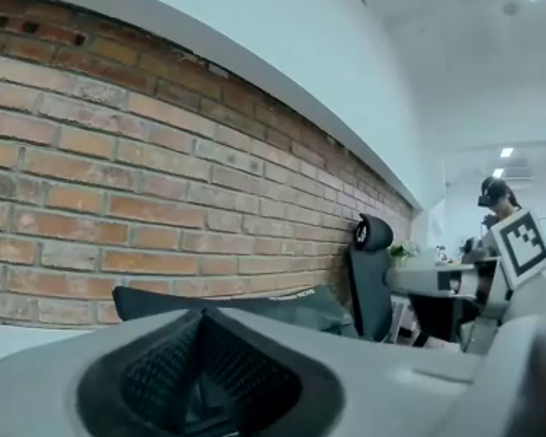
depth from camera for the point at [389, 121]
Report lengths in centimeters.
It's about 125.1 centimeters away.

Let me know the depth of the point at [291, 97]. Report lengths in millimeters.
About 641 millimeters from the camera.

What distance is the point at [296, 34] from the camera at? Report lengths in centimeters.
I'd estimate 56.4 centimeters.

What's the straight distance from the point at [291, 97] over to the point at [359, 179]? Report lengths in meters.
Around 0.745 meters, point to point.

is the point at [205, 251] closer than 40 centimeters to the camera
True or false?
False.

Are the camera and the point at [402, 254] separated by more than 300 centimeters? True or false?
False.

